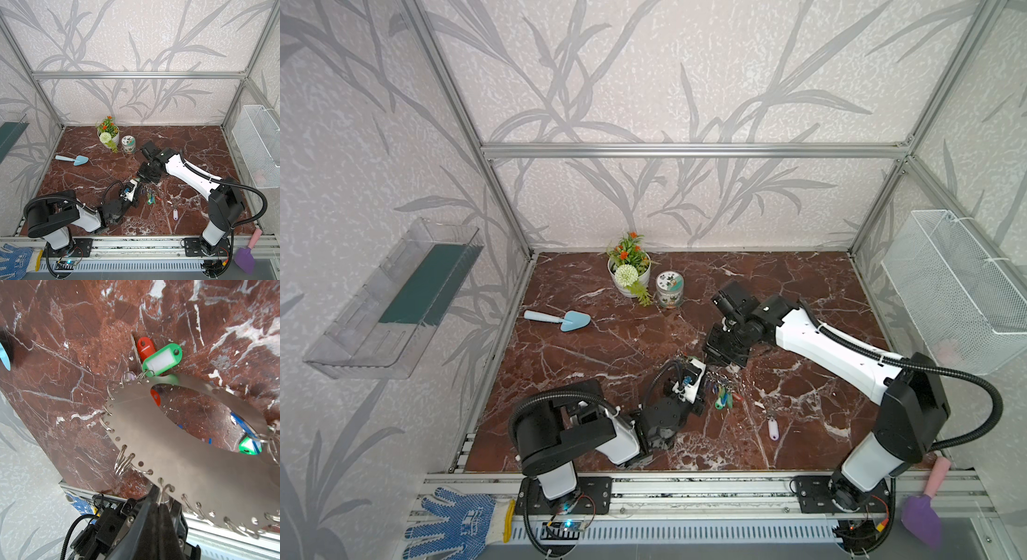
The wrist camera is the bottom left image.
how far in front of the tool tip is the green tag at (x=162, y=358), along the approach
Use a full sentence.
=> Looking down the gripper's axis, the fingertips are behind the green tag at (x=162, y=358) by 4.7 in.
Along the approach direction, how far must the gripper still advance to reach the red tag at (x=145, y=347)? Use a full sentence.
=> The approach-axis offset between the TCP and the red tag at (x=145, y=347) is 5.5 in.
